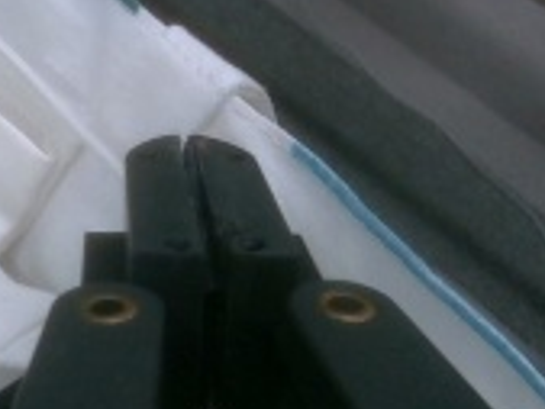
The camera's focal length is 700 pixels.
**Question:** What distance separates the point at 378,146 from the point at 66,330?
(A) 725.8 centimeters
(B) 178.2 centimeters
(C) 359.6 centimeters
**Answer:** (B) 178.2 centimeters

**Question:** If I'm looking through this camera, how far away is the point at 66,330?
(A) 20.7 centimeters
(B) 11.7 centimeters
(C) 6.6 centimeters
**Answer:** (C) 6.6 centimeters

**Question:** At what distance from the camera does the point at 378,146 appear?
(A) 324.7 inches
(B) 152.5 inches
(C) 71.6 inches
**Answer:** (C) 71.6 inches

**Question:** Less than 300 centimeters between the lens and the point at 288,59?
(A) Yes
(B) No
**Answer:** (A) Yes

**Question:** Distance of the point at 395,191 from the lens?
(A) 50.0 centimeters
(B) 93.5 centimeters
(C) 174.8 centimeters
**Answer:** (C) 174.8 centimeters

